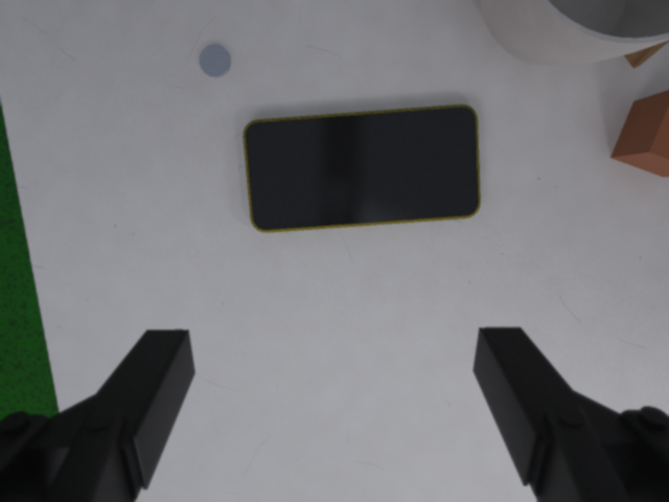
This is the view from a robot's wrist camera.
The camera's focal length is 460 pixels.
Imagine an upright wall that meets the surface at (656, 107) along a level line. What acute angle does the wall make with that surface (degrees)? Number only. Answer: 0
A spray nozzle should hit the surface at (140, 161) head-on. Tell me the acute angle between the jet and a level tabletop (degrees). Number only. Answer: 90
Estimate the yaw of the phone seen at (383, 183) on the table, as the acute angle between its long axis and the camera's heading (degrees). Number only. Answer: 83
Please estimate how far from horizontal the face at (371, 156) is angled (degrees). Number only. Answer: 0
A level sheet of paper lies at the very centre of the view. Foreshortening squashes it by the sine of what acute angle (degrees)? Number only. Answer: 83
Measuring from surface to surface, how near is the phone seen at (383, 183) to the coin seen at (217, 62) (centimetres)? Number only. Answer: 4
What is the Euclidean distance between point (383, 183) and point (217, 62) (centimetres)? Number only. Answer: 13
